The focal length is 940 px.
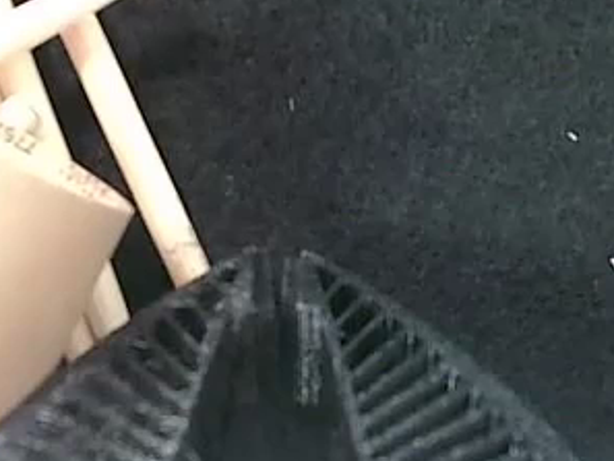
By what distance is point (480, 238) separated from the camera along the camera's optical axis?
0.139 meters

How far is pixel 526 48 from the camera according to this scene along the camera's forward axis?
138 mm

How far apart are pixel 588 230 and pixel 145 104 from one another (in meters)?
0.068

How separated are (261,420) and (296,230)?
0.027 metres

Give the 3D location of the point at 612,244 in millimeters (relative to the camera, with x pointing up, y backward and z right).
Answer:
(-2, -139, 45)

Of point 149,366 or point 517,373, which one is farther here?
point 517,373

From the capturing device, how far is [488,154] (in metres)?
0.138

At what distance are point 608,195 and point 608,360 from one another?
0.024 meters

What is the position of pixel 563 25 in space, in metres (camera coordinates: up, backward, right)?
(0.031, -0.137, 0.038)

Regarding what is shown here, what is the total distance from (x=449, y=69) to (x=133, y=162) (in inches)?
1.90

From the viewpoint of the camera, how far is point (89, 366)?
10.5 centimetres

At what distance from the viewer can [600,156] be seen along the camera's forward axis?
13.8 centimetres

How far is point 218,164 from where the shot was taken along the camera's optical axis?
5.47 inches

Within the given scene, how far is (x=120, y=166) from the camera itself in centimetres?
13.8

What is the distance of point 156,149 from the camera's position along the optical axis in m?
0.139

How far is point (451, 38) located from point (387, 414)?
0.061m

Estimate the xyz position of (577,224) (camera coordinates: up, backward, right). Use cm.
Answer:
(0.1, -13.9, 4.0)

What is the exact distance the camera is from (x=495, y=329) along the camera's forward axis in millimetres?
139

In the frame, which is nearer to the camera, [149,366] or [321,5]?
[149,366]

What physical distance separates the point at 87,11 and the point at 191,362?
0.049 m
